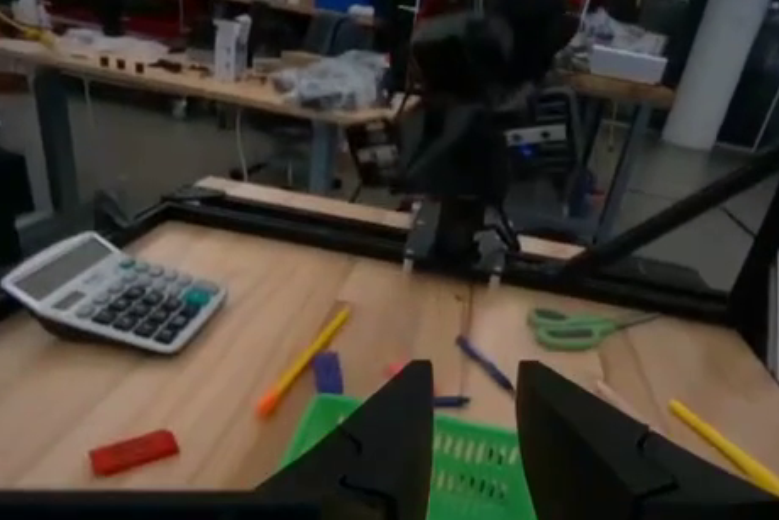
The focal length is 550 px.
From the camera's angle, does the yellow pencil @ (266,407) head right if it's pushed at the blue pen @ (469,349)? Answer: Yes
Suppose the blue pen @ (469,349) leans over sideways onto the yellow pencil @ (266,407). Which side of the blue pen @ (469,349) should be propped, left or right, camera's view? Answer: Left
